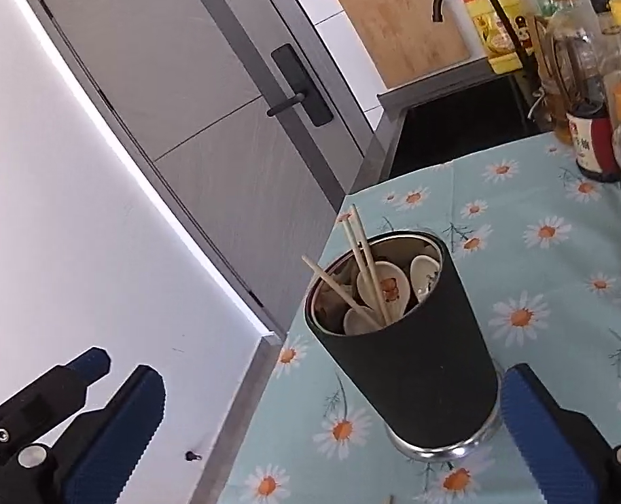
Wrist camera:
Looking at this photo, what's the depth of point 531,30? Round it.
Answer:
Depth: 46 centimeters.
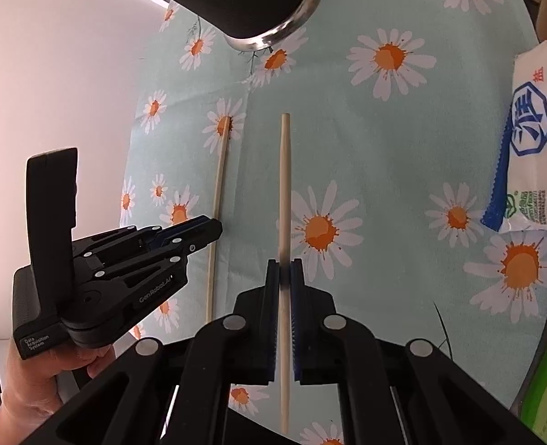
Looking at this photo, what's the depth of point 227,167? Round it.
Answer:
Depth: 24 centimeters.
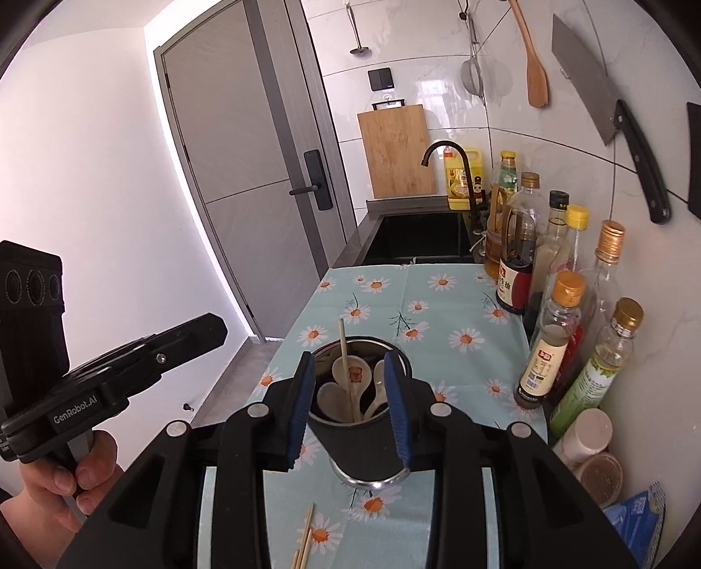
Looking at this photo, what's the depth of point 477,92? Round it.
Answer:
Depth: 65 centimeters.
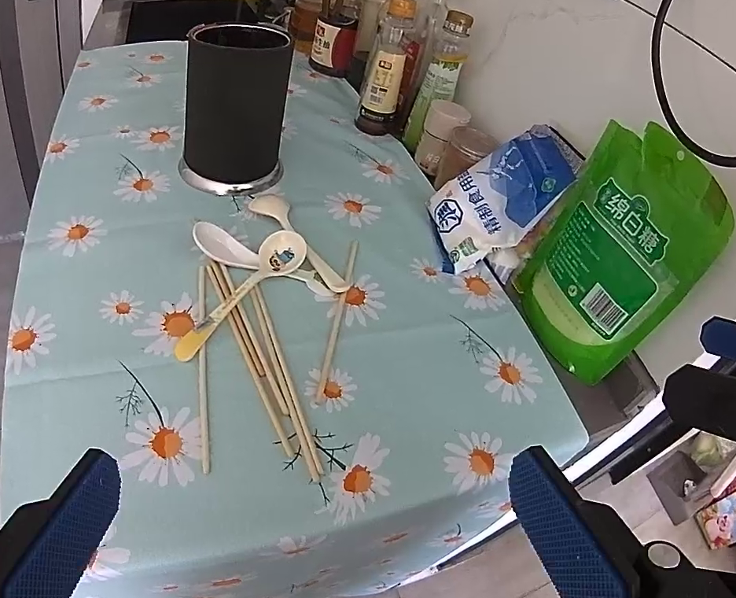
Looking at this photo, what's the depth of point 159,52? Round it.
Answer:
Depth: 74 centimeters.
